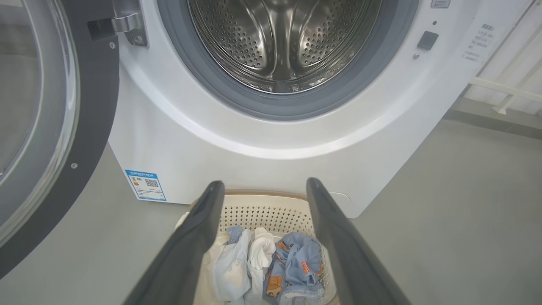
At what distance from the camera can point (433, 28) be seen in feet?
0.844

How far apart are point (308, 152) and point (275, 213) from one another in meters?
0.166

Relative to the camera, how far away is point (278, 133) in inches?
14.77

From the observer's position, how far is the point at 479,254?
543mm

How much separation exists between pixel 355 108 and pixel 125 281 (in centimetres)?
51.7

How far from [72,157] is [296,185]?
366 mm

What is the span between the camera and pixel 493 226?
2.038 ft

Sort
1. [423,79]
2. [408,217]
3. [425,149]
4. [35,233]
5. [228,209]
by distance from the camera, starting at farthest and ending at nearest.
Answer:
[425,149], [408,217], [228,209], [423,79], [35,233]

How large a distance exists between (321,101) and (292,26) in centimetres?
28.0

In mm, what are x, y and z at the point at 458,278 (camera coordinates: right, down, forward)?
(460, 321, 487)

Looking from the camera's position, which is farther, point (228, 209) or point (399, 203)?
point (399, 203)

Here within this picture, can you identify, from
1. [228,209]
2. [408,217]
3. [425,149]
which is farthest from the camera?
[425,149]

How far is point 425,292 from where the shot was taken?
45.5cm

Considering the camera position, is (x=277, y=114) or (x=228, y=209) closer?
(x=277, y=114)

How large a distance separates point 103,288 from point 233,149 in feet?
1.137

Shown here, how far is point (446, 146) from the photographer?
917 millimetres

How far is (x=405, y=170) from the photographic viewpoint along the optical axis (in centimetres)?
74.2

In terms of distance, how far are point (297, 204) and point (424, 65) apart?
0.328 m

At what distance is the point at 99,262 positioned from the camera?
0.395 metres

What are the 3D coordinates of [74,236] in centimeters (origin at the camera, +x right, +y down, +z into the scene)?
(-40.5, 18.4, 41.9)

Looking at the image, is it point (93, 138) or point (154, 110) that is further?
point (154, 110)

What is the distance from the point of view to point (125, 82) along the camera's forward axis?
0.941 ft

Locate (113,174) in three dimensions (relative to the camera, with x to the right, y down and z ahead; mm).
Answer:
(-406, 70, 538)
